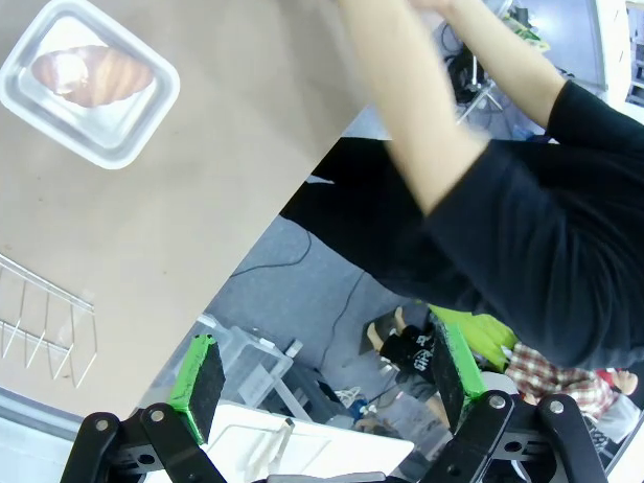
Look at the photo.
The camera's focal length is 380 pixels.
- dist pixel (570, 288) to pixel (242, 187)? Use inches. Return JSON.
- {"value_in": 17.4}
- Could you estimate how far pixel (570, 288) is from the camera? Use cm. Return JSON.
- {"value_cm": 33.7}
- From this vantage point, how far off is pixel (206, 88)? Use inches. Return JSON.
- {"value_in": 17.6}
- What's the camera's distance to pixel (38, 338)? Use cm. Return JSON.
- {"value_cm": 42.1}
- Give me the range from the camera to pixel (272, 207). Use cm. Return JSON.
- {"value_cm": 57.9}
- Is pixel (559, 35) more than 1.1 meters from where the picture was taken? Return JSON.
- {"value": true}
